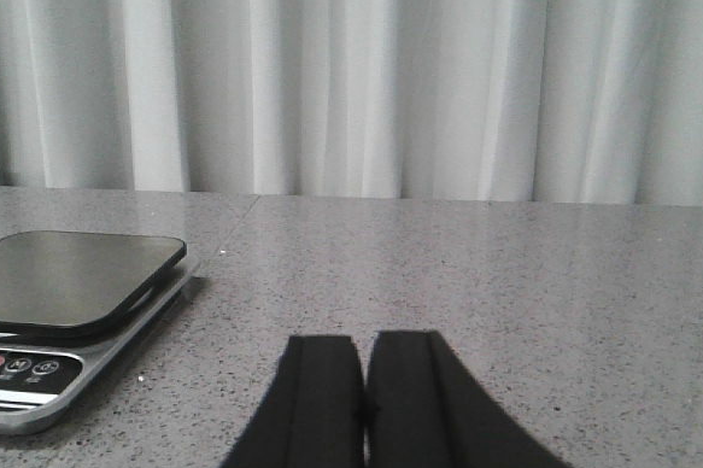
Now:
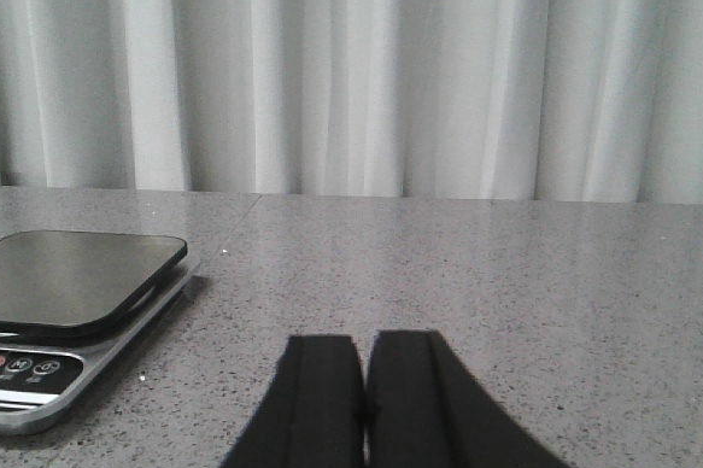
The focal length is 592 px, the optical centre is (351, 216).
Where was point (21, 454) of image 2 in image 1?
[20, 453]
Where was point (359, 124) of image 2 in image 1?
[358, 126]
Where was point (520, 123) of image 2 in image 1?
[518, 125]
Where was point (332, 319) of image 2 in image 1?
[330, 319]
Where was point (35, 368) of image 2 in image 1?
[34, 368]
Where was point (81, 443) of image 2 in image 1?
[80, 443]
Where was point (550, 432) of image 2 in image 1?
[546, 432]
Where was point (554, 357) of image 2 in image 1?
[551, 358]
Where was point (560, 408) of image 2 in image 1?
[556, 409]
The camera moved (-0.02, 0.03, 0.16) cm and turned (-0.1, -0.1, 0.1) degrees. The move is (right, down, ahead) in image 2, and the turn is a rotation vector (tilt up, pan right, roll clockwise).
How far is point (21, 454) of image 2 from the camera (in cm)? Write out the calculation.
Match in image 1: (20, 453)
Lens distortion: small
With the camera's turn undone = (20, 453) rotated by (0.1, 0.1, -0.1) degrees = (22, 452)
Disparity in y = 452 - 454 = -2 px, too small to triangulate
Depth ≈ 27.8 cm
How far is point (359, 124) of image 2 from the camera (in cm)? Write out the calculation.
Match in image 1: (358, 126)
Lens distortion: small
With the camera's turn undone = (358, 126) rotated by (0.1, 0.1, -0.1) degrees = (359, 125)
Disparity in y = 125 - 124 = 1 px, too small to triangulate
Depth ≈ 72.8 cm
